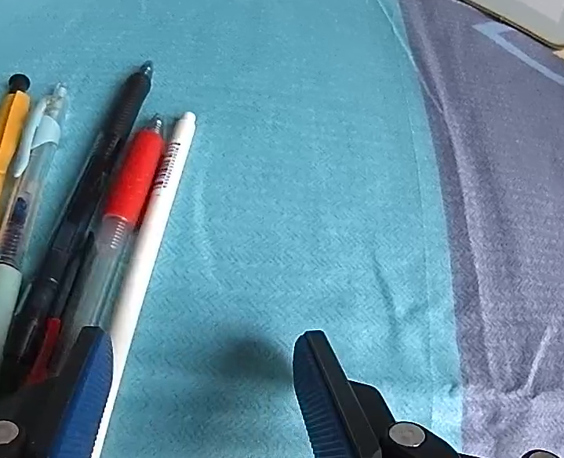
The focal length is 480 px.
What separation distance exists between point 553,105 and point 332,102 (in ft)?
0.451

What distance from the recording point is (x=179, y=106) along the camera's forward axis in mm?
184

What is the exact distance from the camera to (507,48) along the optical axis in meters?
0.255

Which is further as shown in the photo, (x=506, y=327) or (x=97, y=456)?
(x=506, y=327)

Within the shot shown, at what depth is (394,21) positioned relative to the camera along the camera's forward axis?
24.4 centimetres

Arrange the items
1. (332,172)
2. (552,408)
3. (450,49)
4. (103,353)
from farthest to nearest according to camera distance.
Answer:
(450,49) → (332,172) → (552,408) → (103,353)

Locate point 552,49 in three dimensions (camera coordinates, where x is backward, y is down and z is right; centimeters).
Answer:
(-27.0, -11.5, 18.5)

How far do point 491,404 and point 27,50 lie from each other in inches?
9.29

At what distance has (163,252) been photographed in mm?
148

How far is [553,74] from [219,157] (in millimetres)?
219

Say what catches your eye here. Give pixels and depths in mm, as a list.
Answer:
- white pen (138, 278): 137 mm

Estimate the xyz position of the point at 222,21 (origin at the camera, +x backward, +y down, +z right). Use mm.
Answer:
(-220, -101, -27)

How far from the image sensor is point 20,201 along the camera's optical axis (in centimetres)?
14.1

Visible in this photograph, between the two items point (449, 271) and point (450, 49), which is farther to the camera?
point (450, 49)

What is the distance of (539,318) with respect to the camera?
15.8cm

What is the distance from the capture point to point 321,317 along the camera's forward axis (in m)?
0.145

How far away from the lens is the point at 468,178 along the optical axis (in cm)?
19.0

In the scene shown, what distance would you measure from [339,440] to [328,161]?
117 mm
